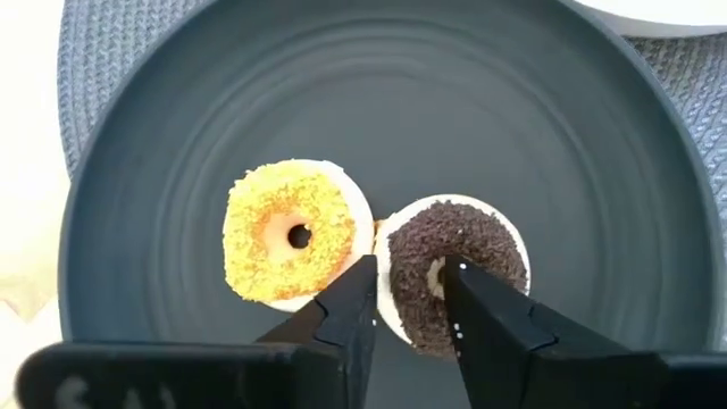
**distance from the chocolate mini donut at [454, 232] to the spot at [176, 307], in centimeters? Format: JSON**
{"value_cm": 9.0}

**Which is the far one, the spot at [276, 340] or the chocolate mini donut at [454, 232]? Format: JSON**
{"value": "chocolate mini donut at [454, 232]"}

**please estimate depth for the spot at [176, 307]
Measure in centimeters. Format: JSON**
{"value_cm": 11.6}

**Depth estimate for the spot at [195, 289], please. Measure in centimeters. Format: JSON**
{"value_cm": 12.0}

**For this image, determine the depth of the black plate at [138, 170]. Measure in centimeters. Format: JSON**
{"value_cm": 11.7}

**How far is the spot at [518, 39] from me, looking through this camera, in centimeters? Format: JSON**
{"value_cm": 12.5}

